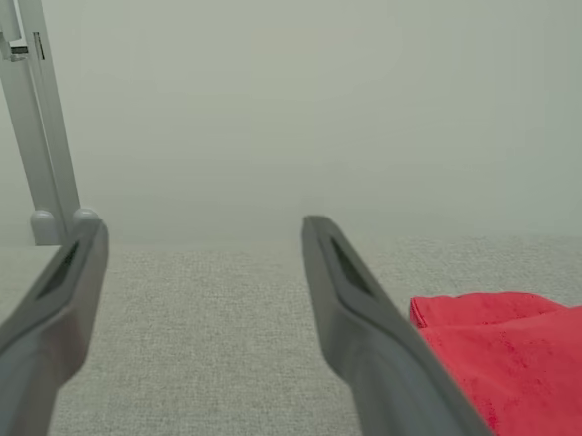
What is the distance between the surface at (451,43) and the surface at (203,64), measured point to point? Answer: That's roughly 307 millimetres.
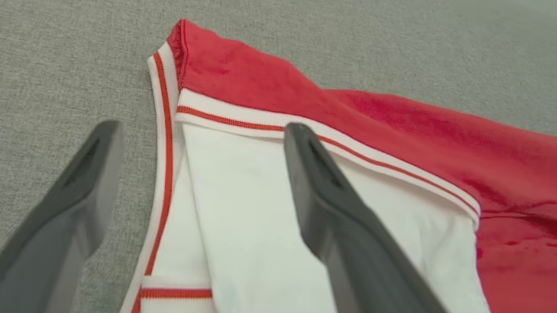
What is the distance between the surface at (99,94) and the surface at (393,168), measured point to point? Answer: That's roughly 157 millimetres.
